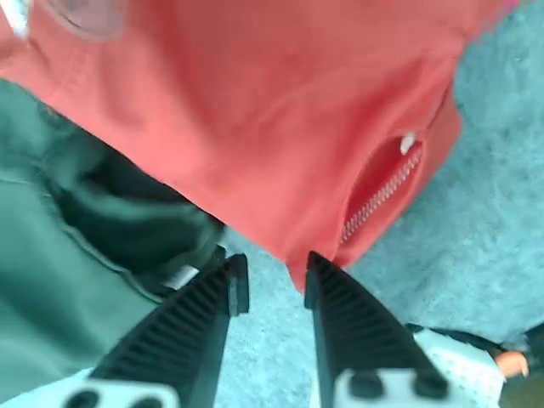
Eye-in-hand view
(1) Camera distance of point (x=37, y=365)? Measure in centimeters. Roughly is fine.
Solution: 16cm
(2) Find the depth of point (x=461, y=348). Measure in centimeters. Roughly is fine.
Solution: 24cm
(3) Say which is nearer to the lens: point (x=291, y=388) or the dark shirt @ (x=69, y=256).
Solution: the dark shirt @ (x=69, y=256)
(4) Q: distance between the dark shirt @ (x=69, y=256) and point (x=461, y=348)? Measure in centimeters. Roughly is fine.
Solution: 22cm
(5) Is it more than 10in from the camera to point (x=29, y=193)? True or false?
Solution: false
